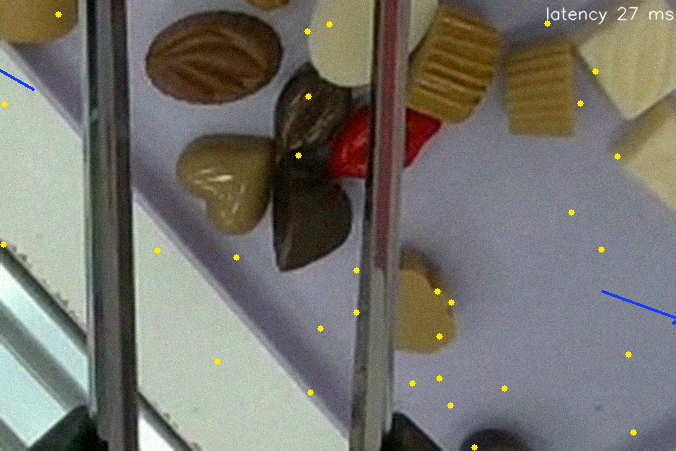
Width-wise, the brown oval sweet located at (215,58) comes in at 2 cm.
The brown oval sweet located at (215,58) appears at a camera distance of 27 cm.
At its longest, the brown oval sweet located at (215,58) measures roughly 4 cm.
